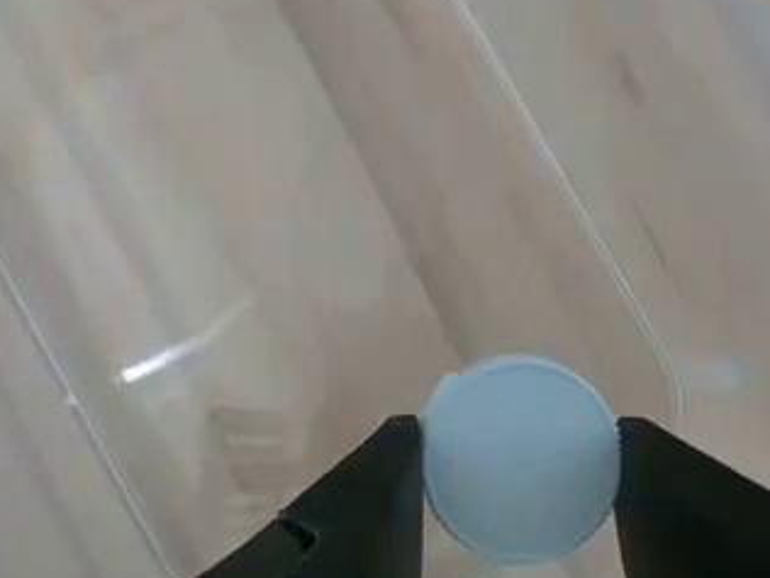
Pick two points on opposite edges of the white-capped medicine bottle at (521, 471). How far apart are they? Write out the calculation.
True span ~ 2.6 cm
Endpoints: (521, 357), (521, 562)
Span in pixels = 562 - 357 = 205 px
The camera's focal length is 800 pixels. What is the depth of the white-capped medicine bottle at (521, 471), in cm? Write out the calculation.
Depth = focal length * true span / span in pixels = 800 * 2.6 / 205 = 10.1 cm
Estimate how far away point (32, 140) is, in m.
0.177
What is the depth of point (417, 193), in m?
0.182
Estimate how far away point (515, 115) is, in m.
0.185
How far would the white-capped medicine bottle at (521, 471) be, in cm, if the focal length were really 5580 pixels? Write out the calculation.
Depth = focal length * true span / span in pixels = 5580 * 2.6 / 205 = 70.8 cm
